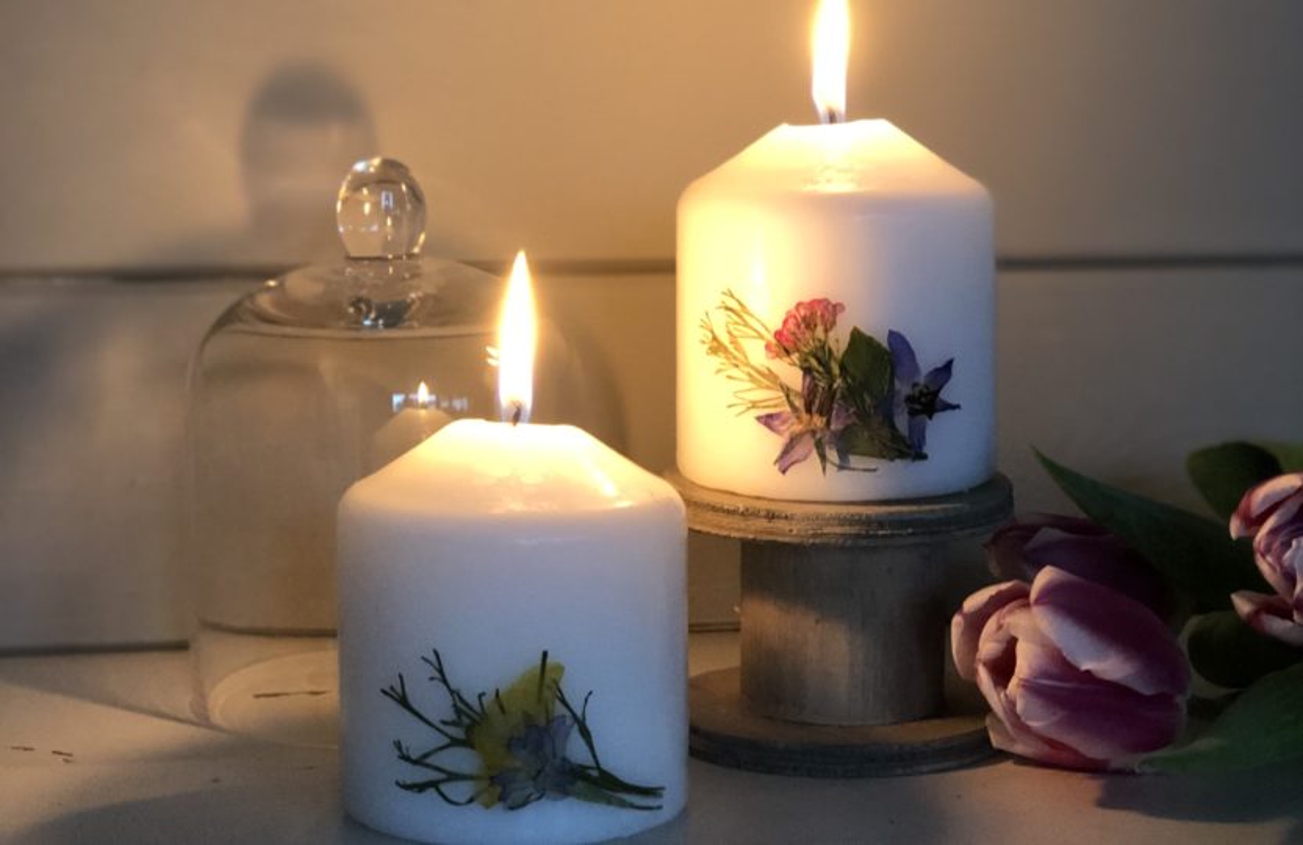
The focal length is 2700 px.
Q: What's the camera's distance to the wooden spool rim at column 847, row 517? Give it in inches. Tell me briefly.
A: Somewhere near 24 inches.
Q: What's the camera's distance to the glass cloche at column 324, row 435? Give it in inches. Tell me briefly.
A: Somewhere near 27 inches.
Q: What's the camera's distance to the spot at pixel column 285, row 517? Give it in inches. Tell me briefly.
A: Somewhere near 27 inches.
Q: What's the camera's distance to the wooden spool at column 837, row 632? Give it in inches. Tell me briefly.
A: Somewhere near 25 inches.
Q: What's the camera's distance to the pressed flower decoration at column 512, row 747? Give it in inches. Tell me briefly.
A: Somewhere near 22 inches.
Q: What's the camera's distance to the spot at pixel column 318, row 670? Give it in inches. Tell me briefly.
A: Somewhere near 27 inches.
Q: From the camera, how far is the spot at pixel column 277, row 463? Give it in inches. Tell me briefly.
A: Maybe 27 inches.
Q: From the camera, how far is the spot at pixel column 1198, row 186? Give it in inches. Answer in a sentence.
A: The depth is 30 inches.
